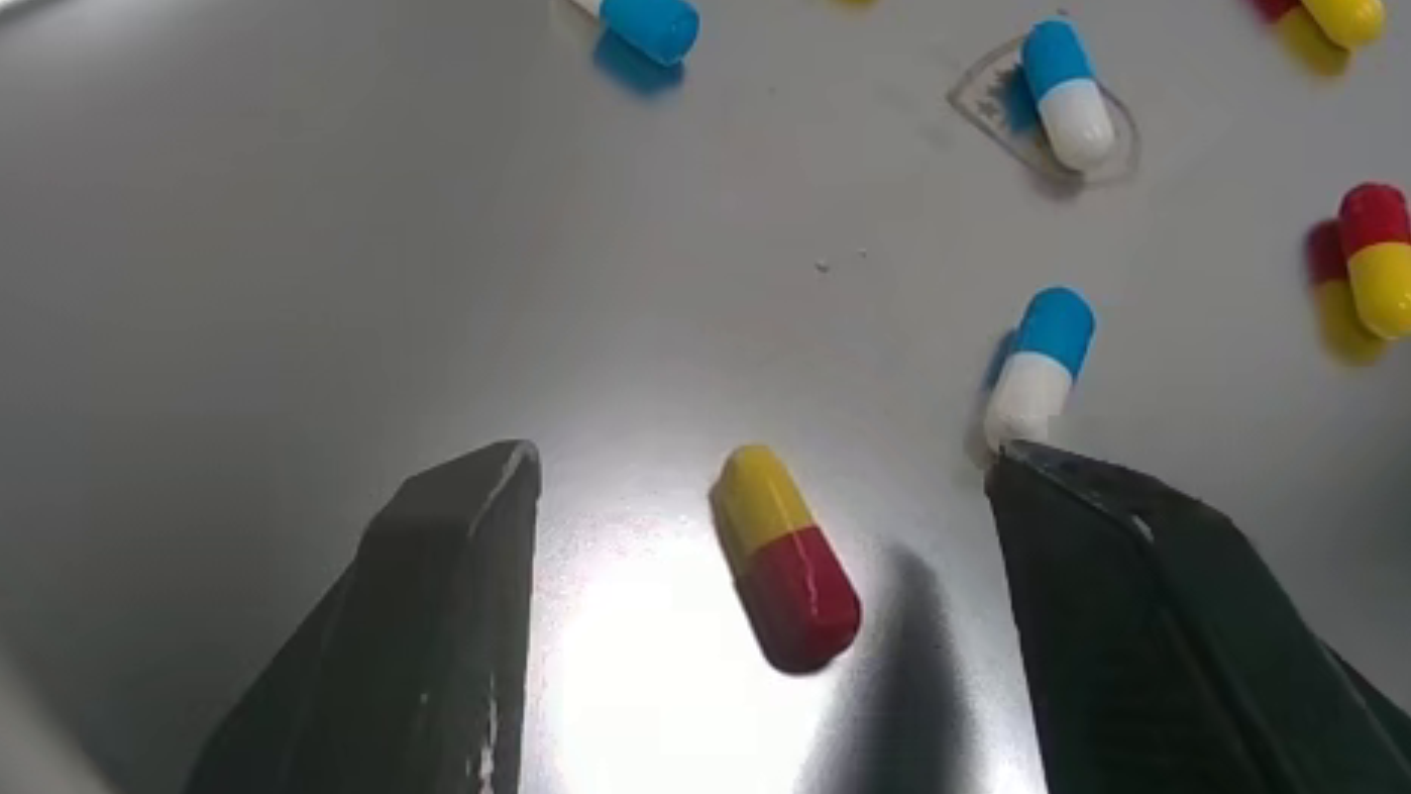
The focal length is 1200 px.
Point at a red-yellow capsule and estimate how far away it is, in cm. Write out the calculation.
Position in the image: (782, 553)
Endpoints: (728, 459), (830, 662)
Apparent span = sqrt((830 - 728)^2 + (662 - 459)^2) = 227 px
True span: about 2.1 cm
Distance from the camera = focal length * true span / apparent span = 1200 * 2.1 / 227 = 11.1 cm
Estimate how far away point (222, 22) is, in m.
0.134
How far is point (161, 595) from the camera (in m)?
0.102
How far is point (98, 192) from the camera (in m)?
0.121
